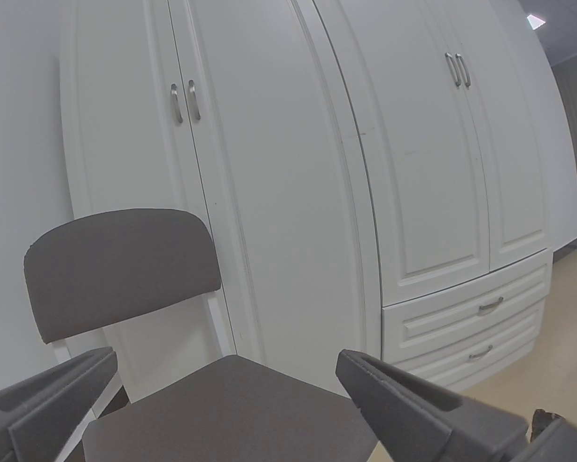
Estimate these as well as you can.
[request] Estimate how far from the lens the spot at pixel [382, 115] is. Answer in mm.
[reply] 592mm.
[request] Find the distance between the spot at pixel [301, 26] and the camera. Answer in mm.
[reply] 544mm.
[request] So which is further, the spot at pixel [214, 334] or the spot at pixel [181, 268]?
[reply] The spot at pixel [214, 334].
[request] Depth estimate for the spot at pixel [159, 287], please. Answer in mm.
[reply] 417mm.
[request] Do you think the spot at pixel [181, 287] or the spot at pixel [102, 264] is closer to the camera?
[reply] The spot at pixel [102, 264].
[request] What's the straight distance from the spot at pixel [181, 287] over to the spot at pixel [301, 26], in mm?
[reply] 716mm.
